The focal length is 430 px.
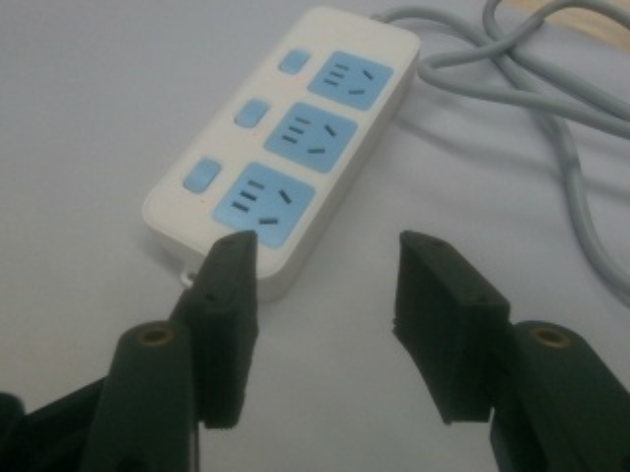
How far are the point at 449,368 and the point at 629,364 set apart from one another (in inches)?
6.01

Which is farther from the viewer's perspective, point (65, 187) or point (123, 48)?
point (123, 48)

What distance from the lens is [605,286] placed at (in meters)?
0.20

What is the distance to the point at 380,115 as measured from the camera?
8.42 inches

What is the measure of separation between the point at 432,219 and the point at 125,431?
186 mm

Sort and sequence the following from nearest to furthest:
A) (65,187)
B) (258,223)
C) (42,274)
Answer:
(258,223), (42,274), (65,187)

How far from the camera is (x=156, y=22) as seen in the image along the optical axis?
28.8cm

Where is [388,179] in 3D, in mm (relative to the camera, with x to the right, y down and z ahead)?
(38, -29, 226)

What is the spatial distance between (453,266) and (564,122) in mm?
193

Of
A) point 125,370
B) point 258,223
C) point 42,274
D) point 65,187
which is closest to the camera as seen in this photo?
point 125,370

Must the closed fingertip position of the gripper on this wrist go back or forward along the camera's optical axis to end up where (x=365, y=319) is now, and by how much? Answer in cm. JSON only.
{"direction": "forward", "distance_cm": 7.7}

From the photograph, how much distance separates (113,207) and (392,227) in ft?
0.47

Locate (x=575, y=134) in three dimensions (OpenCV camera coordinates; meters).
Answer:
(0.142, -0.055, 0.241)

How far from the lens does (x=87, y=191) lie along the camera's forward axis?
0.726ft

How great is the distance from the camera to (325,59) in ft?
0.74

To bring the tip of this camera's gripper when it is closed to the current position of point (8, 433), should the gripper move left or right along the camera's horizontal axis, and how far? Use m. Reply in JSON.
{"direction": "left", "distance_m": 0.041}

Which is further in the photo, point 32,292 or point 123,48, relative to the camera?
point 123,48

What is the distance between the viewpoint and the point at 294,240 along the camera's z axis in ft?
0.57

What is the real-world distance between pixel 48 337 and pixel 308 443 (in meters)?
0.12

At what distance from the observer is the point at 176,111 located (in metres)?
0.25

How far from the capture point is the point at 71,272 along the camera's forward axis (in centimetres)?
19.9

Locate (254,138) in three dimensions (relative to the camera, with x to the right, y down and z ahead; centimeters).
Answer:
(-2.8, -4.6, 20.0)

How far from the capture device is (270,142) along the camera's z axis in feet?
0.65

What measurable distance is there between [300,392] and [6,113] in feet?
0.79

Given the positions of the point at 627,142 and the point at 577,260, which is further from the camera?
the point at 627,142

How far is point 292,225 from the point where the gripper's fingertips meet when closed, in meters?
0.07

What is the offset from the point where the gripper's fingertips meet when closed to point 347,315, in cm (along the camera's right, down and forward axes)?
(1.2, 2.9, 7.8)
